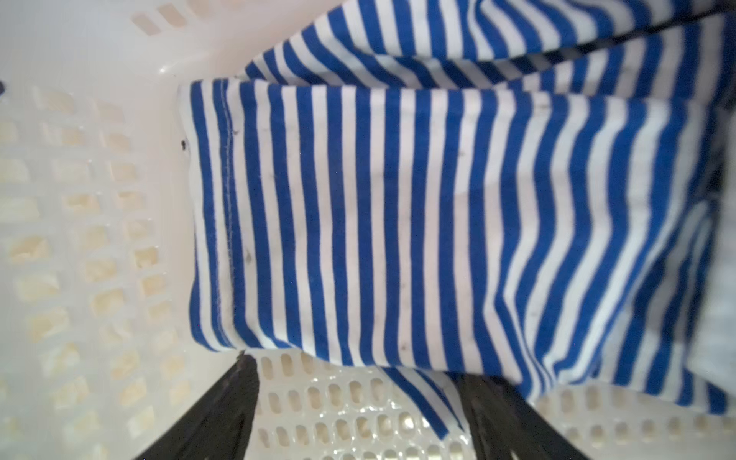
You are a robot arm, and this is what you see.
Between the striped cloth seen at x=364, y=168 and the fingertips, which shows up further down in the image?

the fingertips

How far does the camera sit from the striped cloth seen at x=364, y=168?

10cm

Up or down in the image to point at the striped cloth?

up

